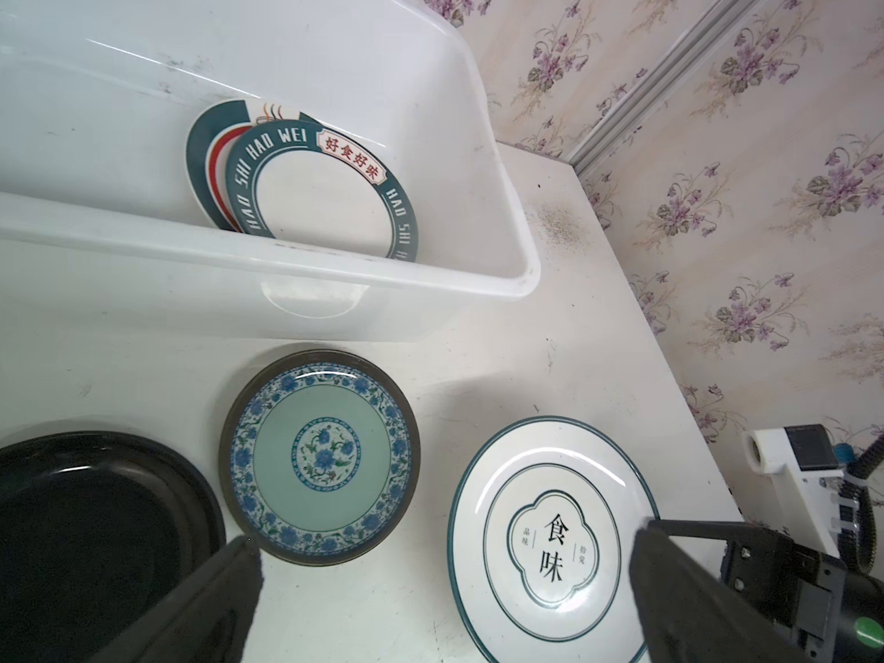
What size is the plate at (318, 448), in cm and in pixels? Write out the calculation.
Physical size ~ 14.8 cm
Opposite edges: (220, 457), (419, 457)
Size in pixels = 419 - 220 = 199 px
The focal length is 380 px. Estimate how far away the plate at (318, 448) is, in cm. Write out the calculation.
Distance from the camera = focal length * physical size / size in pixels = 380 * 14.8 / 199 = 28.3 cm
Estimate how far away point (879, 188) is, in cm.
52.1
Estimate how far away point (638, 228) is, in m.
0.776
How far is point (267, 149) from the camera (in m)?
0.352
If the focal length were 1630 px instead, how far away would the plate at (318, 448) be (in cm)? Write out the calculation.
Distance from the camera = focal length * physical size / size in pixels = 1630 * 14.8 / 199 = 121.2 cm
